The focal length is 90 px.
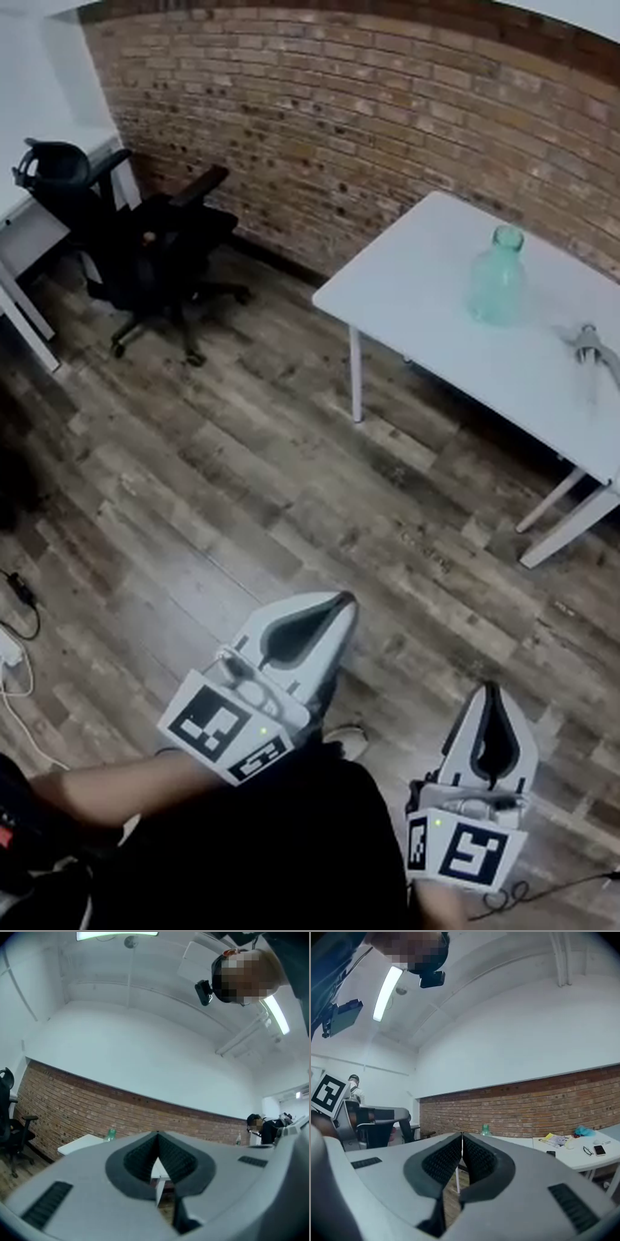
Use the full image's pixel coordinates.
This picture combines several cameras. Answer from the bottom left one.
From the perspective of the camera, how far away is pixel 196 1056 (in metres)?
1.555

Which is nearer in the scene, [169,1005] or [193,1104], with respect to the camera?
[193,1104]

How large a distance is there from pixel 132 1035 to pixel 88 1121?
1.424m

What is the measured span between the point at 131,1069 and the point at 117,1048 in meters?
0.398

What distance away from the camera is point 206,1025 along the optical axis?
1.606m

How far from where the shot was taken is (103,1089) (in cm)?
116.3

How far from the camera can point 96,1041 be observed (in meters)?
1.167

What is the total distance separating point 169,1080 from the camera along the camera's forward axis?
1271 millimetres

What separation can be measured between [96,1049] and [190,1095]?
1523 mm

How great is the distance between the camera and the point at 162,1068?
1298 mm

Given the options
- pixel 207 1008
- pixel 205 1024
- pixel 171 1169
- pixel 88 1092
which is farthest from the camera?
pixel 205 1024

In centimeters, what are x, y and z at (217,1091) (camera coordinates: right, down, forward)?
(113.5, 8.3, 145.5)

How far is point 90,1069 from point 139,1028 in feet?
3.391

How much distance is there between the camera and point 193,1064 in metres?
1.472

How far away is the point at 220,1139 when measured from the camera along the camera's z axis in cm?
135.6

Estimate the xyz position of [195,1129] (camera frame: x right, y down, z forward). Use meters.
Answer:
(0.661, 0.698, 1.305)

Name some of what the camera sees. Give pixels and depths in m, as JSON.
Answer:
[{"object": "bottle", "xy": [110, 1134], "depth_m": 0.704}]

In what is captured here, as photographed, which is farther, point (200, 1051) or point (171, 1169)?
point (200, 1051)
